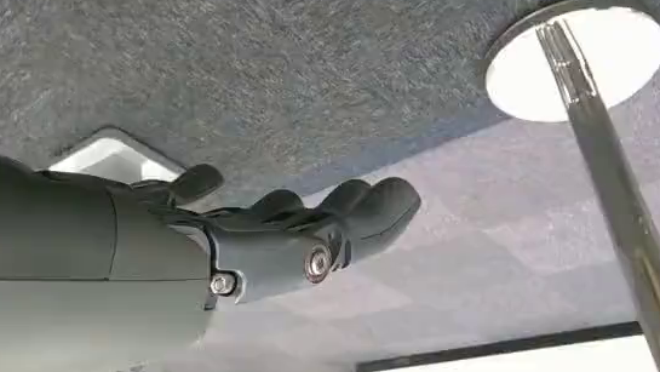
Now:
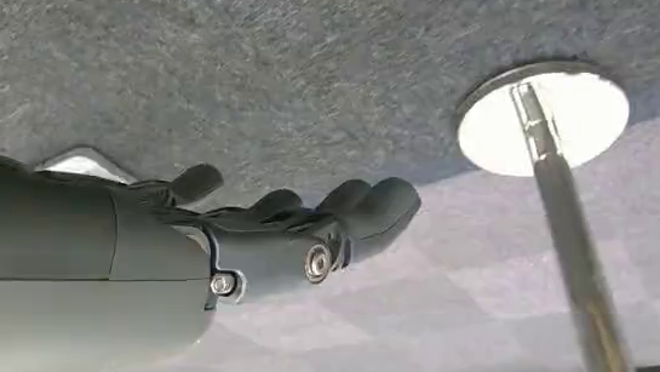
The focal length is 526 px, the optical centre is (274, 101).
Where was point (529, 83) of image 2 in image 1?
[557, 22]
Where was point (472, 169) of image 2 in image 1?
[503, 118]
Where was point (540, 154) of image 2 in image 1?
[574, 97]
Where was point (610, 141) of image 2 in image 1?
[648, 77]
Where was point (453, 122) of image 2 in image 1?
[479, 72]
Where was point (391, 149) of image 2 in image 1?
[418, 105]
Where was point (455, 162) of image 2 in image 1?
[484, 114]
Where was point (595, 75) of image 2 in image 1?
[627, 8]
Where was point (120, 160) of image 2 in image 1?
[146, 139]
